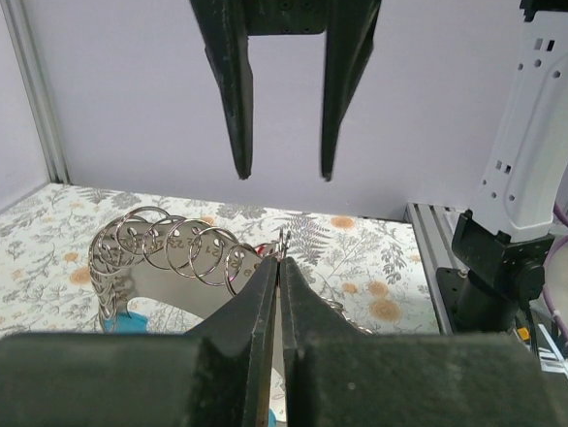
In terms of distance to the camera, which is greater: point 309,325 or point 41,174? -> point 41,174
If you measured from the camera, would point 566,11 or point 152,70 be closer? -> point 566,11
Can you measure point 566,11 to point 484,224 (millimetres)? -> 192
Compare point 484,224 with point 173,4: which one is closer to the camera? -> point 484,224
